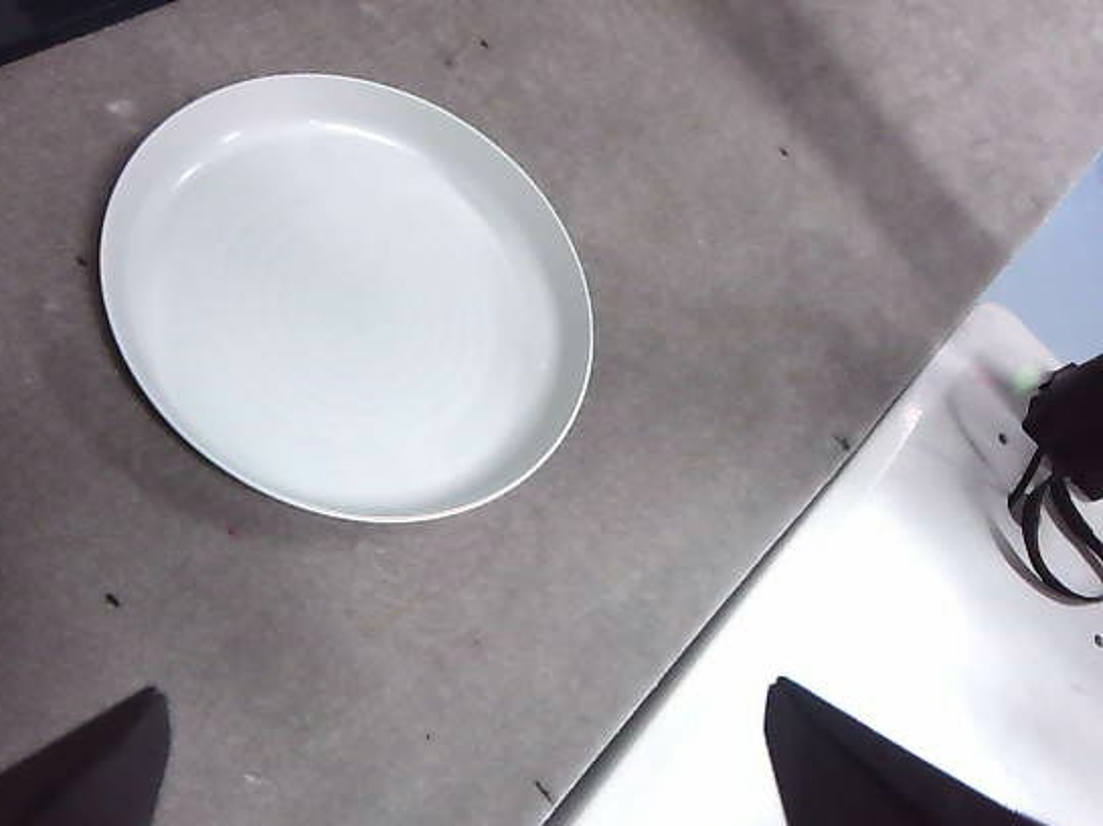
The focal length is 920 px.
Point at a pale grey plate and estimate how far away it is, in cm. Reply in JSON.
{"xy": [345, 294], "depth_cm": 35.8}
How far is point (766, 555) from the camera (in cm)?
39.6
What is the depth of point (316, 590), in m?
0.32
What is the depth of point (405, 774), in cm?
31.1
